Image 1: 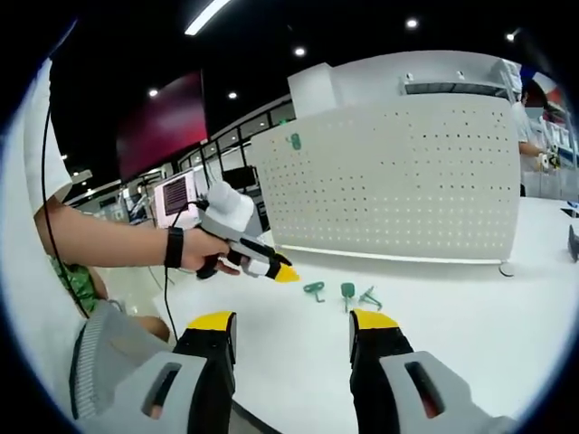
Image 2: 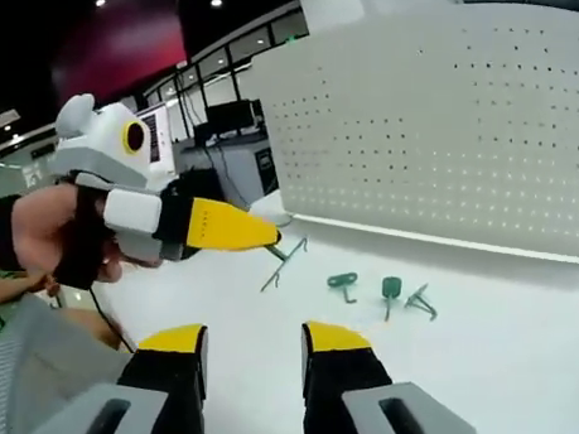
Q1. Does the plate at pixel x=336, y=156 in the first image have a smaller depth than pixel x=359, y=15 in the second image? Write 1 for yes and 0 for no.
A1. 1

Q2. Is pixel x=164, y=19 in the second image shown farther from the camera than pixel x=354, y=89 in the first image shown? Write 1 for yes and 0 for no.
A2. 0

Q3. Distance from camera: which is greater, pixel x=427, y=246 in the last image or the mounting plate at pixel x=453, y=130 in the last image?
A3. Pixel x=427, y=246 in the last image.

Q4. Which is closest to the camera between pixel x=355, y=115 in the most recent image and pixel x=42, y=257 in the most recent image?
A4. Pixel x=42, y=257 in the most recent image.

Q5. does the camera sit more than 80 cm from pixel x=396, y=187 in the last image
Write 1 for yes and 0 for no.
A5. 0

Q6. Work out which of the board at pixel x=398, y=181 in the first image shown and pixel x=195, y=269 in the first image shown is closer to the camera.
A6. Pixel x=195, y=269 in the first image shown.

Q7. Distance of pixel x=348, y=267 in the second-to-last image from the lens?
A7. Approximately 44.2 cm.

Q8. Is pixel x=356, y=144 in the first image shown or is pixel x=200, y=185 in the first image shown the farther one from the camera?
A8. Pixel x=200, y=185 in the first image shown.

